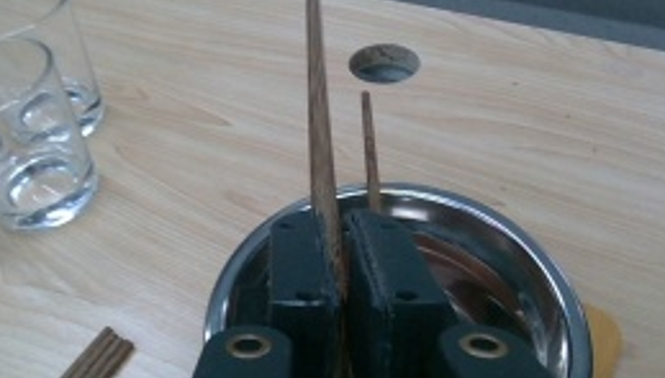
Not the pixel distance, the real one: how far is the steel bowl at column 525, row 286 from point column 121, row 345?
around 7.0 inches
Does the steel bowl at column 525, row 286 fall at a range of less than 4 inches from the camera? Write 1 for yes and 0 for no.
0
Say the depth of point column 26, row 291.
around 10.9 inches
Tell me whether point column 291, row 19 is closer to the camera than point column 191, row 222. Write 1 for yes and 0 for no.
0
Determine the distance from point column 291, row 19 to point column 26, row 291.
around 11.4 inches
